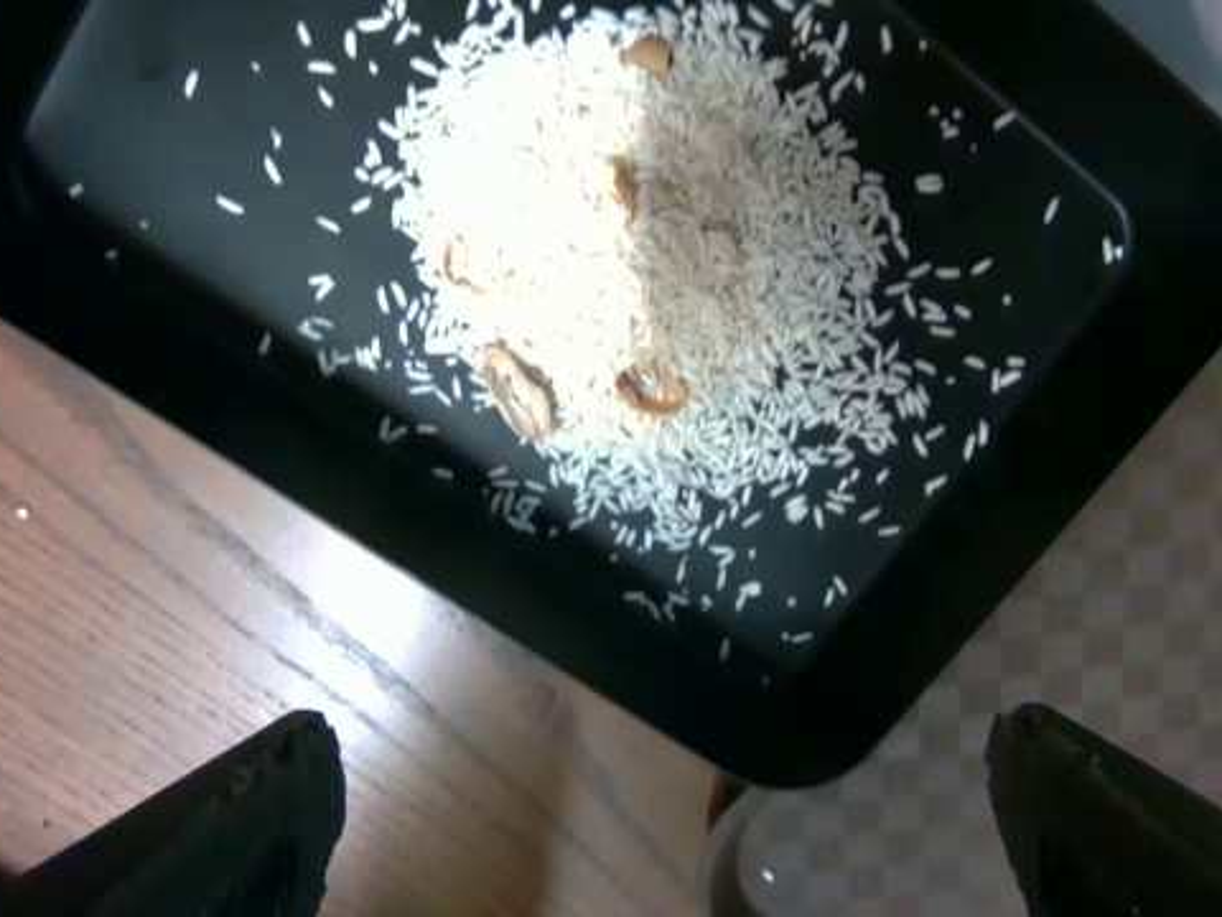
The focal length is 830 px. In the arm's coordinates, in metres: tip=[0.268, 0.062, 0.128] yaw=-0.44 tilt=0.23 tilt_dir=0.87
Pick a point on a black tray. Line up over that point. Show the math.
Black tray: at (159, 317)
Spot straight below the gripper: (627, 470)
Gap right in the image ≈ -0.121 m
Gap up in the image ≈ 0.040 m
Image right, in the arm's axes = (cos(yaw), sin(yaw)) = (cos(-0.44), sin(-0.44)) = (0.905, -0.426)
Image up, in the arm's axes = (-sin(yaw), cos(yaw)) = (0.426, 0.905)
Move = gap right × image right + gap up × image up = -0.121 × (0.905, -0.426) + 0.040 × (0.426, 0.905) = (-0.092, 0.088) m
New position = tip + move = (0.268, 0.062) + (-0.092, 0.088) = (0.176, 0.150) m
Length of the move = √((-0.092)² + 0.088²) = 0.127 m
Already lined up (within 0.02 m)? 0.127 ≥ 0.02, so no
